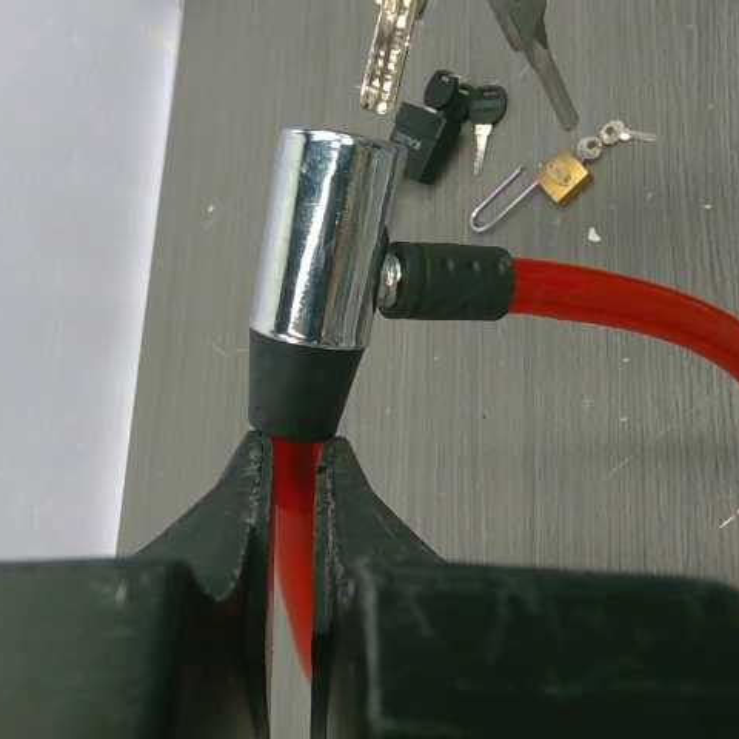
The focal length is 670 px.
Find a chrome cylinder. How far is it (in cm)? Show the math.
Location: (337, 176)
Opposite edges: (310, 345), (343, 135)
Apparent size = sqrt((343 - 310)**2 + (345 - 135)**2) = 213 px
Actual size ~ 3.8 cm
Depth = focal length * actual size / apparent size = 670 * 3.8 / 213 = 12.0 cm
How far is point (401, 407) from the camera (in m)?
0.49
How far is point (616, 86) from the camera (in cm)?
41.9
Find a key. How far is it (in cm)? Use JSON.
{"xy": [491, 96], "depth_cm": 47.8}
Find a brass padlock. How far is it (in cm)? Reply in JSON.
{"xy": [564, 176], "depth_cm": 42.2}
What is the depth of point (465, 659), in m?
0.03
